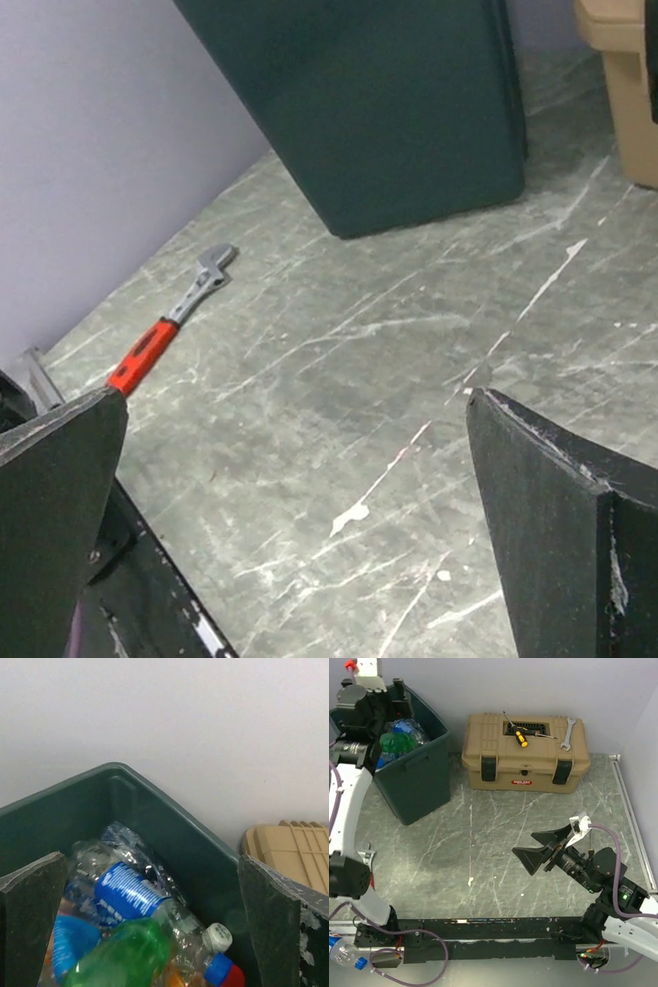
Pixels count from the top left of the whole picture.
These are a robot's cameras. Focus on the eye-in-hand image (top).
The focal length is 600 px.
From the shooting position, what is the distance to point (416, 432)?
0.464 metres

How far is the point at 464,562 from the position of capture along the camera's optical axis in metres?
0.387

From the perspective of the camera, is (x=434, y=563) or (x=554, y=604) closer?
(x=554, y=604)

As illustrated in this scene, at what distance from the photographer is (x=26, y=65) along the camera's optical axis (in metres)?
0.657

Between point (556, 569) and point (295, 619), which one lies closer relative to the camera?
point (556, 569)

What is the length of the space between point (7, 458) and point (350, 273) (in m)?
0.532

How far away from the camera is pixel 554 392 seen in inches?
17.20

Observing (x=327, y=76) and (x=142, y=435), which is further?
(x=142, y=435)

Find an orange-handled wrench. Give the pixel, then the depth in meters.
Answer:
(167, 330), 0.666 meters

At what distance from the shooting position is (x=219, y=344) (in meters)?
0.630

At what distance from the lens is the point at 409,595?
0.388m

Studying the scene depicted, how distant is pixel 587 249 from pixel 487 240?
3.64 inches

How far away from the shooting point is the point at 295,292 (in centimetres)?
63.3

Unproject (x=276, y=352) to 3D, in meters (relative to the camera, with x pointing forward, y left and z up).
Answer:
(0.587, 0.052, -0.024)

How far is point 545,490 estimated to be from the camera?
9.9 centimetres

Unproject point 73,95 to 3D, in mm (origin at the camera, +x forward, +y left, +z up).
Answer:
(699, 305, 279)

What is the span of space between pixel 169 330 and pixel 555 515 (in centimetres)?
61.1

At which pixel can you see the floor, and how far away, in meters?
[296,398], 0.538 meters

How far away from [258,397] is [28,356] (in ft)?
1.270
